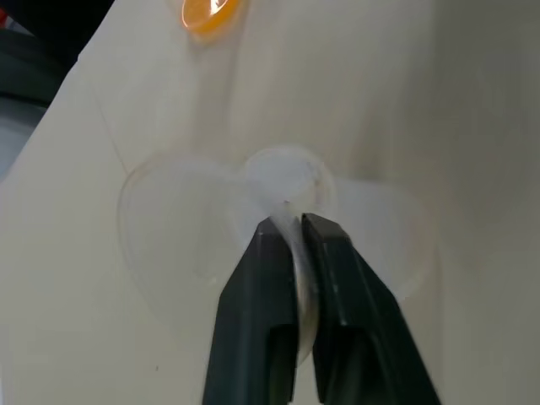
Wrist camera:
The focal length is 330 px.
Q: camera to the spot at pixel (271, 264) distance pls
a) 11.3 cm
b) 6.8 cm
A: b)
Q: How much larger is the depth of the spot at pixel (240, 75) than that of the spot at pixel (320, 279)?
a) 21.6 cm
b) 32.8 cm
c) 49.7 cm
A: a)
Q: What's the 3D distance the spot at pixel (240, 75) to the spot at pixel (208, 54)?
a) 6.3 cm
b) 12.7 cm
c) 3.1 cm
d) 1.5 cm
A: a)
Q: Can you tell if the spot at pixel (208, 54) is closer to the camera than the spot at pixel (270, 259)?
a) No
b) Yes
A: a)
Q: In the actual world, the spot at pixel (270, 259) is how far from the spot at pixel (320, 279)?
A: 1.1 cm
Q: Along the viewing direction, how far away is the spot at pixel (234, 18)?
a) 31.5 cm
b) 22.4 cm
A: a)
Q: Let me know the depth of the spot at pixel (323, 391).
a) 7.1 cm
b) 3.8 cm
c) 2.1 cm
d) 1.1 cm
A: a)
